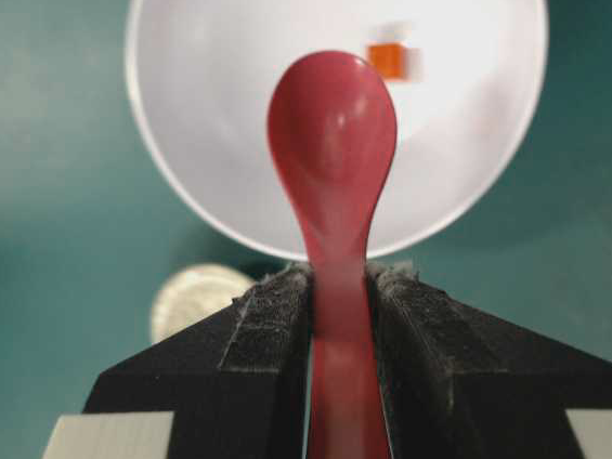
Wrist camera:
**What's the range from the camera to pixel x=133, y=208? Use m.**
0.349

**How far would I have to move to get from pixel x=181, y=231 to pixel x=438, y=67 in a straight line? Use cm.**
14.5

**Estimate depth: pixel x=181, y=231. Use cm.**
34.6

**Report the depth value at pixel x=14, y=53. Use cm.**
34.8

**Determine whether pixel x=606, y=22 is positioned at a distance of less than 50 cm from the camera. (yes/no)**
yes

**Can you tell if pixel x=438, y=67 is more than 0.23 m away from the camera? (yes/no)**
yes

